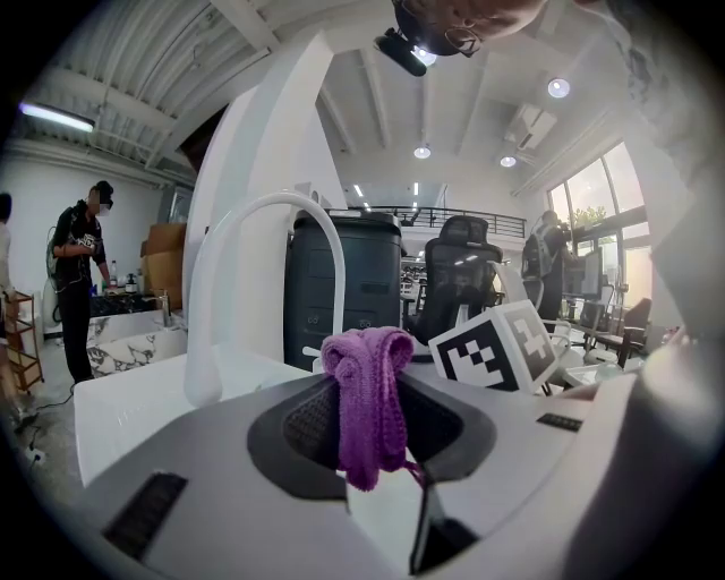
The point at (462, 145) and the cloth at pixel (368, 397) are 22.0 ft apart.
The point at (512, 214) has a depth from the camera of 15.4 ft.
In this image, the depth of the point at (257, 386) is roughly 1.1 ft.
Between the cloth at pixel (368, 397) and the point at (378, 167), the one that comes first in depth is the cloth at pixel (368, 397).
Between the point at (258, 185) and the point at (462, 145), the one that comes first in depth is the point at (258, 185).
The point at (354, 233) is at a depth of 2.4 ft.
